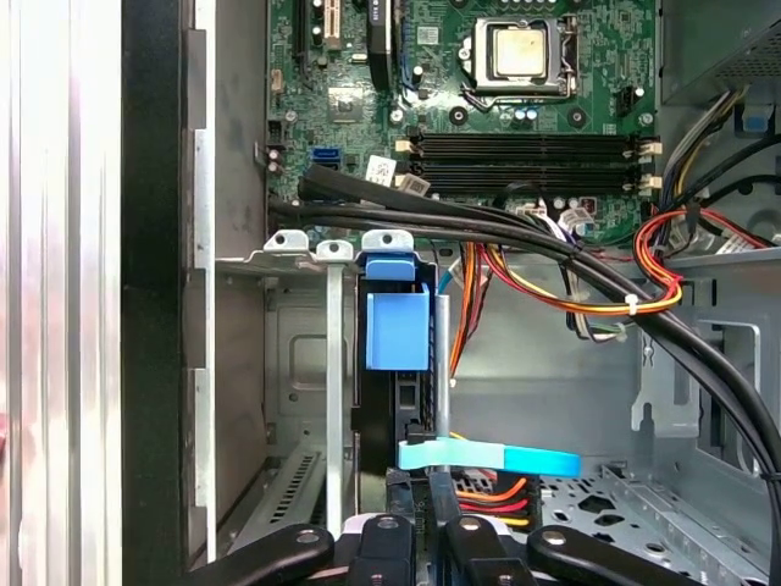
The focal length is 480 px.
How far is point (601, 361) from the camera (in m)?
0.323
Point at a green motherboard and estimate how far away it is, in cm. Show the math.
Pixel: (326, 103)
Edges: (270, 100), (654, 100)
Size in the image = 654 - 270 = 384 px
Physical size: about 24.5 cm
Distance = focal length * physical size / size in the image = 480 * 24.5 / 384 = 30.6 cm
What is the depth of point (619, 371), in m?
0.322
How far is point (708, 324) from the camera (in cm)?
25.5
